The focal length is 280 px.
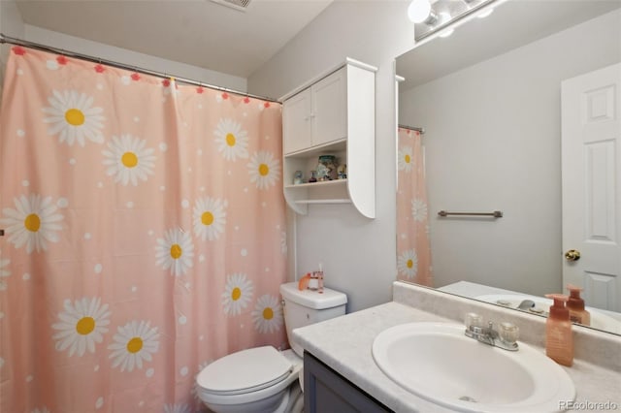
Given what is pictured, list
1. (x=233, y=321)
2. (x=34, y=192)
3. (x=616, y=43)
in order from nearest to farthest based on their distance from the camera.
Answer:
(x=616, y=43), (x=34, y=192), (x=233, y=321)

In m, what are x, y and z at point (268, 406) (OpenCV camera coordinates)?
(-0.20, 0.93, 1.30)

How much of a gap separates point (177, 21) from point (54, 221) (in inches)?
54.3

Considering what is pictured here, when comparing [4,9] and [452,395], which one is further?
[4,9]

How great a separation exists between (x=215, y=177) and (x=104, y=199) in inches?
21.1

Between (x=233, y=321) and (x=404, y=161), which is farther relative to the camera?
(x=233, y=321)

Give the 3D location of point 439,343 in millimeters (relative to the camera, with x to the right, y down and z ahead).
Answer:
(415, 444, 908)

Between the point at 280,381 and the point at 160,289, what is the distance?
772 millimetres

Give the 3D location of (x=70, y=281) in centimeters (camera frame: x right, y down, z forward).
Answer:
(-108, 34, 127)

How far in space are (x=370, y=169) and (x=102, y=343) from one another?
4.96 ft

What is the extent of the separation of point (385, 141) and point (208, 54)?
169 centimetres

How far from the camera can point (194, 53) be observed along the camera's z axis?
2168 mm

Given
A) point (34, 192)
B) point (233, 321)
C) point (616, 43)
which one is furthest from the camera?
point (233, 321)

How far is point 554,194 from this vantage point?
33.2 inches

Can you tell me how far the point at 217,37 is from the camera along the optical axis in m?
1.95

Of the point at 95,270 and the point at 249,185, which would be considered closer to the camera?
the point at 95,270

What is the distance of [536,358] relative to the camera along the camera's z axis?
0.74 m

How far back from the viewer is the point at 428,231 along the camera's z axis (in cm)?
119

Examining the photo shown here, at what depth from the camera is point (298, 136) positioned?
1612 mm

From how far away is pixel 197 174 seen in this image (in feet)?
5.13

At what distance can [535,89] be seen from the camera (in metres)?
0.87

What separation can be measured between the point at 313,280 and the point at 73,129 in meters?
1.38

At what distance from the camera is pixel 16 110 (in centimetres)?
117
